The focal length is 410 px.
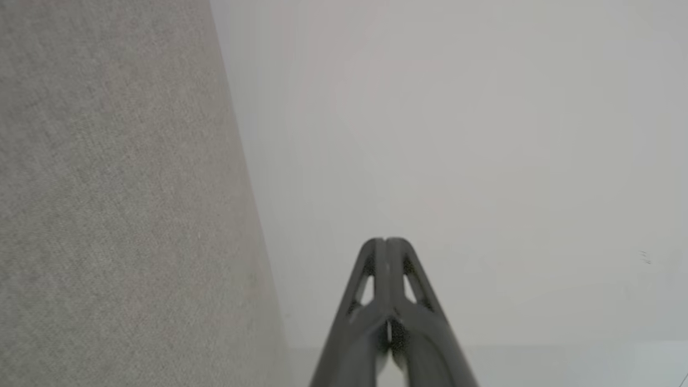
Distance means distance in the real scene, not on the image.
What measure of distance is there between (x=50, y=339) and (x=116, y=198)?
0.242 ft

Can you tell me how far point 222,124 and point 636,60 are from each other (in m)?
0.441

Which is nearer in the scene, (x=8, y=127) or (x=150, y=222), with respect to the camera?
(x=8, y=127)

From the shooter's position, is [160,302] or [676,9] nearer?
[160,302]

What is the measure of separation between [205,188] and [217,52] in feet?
0.411

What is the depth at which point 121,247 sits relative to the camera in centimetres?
23.1

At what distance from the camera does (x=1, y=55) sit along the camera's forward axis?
167 millimetres

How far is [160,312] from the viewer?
10.37 inches

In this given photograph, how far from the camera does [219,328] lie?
1.122 ft

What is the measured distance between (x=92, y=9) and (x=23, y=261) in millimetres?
127

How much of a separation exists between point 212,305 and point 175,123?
142 mm

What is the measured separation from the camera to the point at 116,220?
0.751ft

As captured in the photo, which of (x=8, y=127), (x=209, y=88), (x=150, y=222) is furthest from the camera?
(x=209, y=88)

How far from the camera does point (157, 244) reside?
0.263 metres

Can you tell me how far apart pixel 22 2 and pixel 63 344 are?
14.7cm

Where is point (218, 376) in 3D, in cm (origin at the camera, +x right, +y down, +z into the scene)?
(-9.9, 14.5, 33.7)

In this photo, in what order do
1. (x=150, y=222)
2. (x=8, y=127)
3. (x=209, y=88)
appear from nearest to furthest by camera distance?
1. (x=8, y=127)
2. (x=150, y=222)
3. (x=209, y=88)

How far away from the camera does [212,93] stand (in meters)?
0.354

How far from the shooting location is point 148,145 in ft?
0.849

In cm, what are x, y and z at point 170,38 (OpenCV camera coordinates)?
(-11.7, -10.5, 28.8)

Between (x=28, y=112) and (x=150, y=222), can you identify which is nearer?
(x=28, y=112)

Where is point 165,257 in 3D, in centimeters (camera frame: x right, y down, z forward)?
(-11.1, 4.0, 27.2)

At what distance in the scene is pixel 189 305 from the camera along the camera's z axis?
29.7 cm
